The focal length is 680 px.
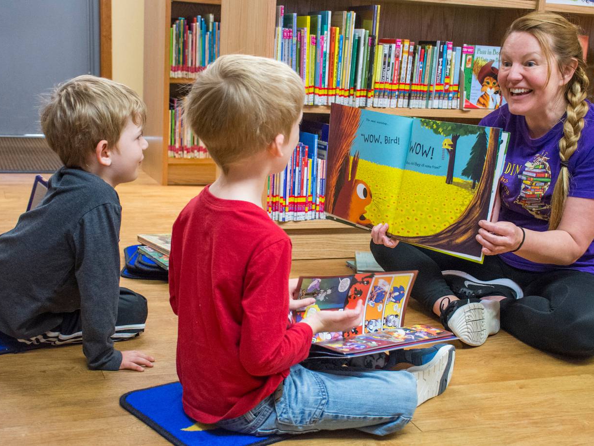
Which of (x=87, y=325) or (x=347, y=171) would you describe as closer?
(x=87, y=325)

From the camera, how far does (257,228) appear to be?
3.40ft

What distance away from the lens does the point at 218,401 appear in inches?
44.9

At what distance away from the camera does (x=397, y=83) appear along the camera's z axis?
2416 mm

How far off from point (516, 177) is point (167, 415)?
1067 mm

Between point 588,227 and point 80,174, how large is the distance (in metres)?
1.17

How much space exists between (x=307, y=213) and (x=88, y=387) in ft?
3.86

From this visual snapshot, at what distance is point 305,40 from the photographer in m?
2.25

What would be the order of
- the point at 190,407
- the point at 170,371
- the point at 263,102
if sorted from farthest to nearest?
1. the point at 170,371
2. the point at 190,407
3. the point at 263,102

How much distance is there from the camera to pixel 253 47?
2305mm

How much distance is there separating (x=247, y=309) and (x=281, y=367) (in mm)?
125

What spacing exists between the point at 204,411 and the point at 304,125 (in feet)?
4.99

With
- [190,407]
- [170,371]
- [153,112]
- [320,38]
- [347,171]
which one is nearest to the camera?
[190,407]

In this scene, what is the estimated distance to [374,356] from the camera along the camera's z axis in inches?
56.0

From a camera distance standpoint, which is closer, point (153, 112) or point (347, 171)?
point (347, 171)

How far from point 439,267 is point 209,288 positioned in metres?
1.09

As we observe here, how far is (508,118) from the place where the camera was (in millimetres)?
1866

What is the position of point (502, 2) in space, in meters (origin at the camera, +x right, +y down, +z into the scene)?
(0.73, -0.79, 2.45)

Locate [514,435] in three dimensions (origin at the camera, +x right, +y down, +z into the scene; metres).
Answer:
(0.41, 0.40, 1.28)

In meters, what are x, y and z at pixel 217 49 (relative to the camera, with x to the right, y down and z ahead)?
(-0.41, -0.89, 3.53)

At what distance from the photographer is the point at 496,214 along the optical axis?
72.7 inches

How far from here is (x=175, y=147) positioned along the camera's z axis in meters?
3.66

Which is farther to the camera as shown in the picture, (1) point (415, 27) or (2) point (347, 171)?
(1) point (415, 27)
